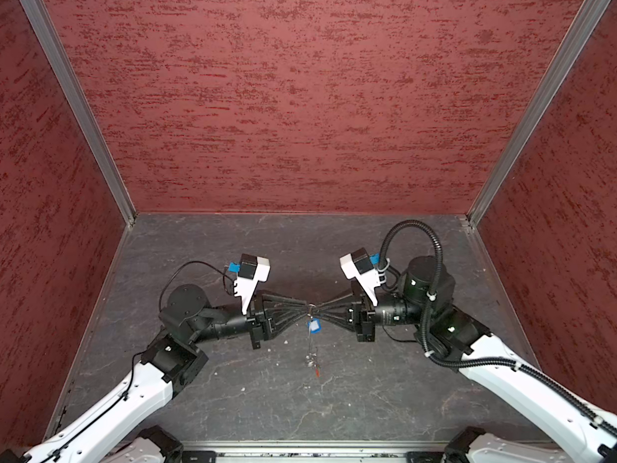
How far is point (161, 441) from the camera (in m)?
0.66
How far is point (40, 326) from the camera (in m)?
0.82
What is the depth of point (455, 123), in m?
1.00
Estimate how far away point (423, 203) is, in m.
1.24
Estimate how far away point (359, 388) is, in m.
0.88
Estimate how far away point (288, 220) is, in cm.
123.1
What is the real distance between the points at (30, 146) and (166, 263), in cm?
46.1
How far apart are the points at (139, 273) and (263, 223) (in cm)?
42.2
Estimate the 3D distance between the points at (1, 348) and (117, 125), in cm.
63.2
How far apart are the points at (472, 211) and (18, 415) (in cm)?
139.0
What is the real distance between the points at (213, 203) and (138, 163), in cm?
26.6
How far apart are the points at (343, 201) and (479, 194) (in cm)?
45.1
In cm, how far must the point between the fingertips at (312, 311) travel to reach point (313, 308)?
0.8
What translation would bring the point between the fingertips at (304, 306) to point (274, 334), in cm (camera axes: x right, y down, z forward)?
-5.2, 4.5, -1.8
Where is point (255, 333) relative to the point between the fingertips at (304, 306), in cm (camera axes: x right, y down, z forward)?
-8.1, 3.5, -5.1
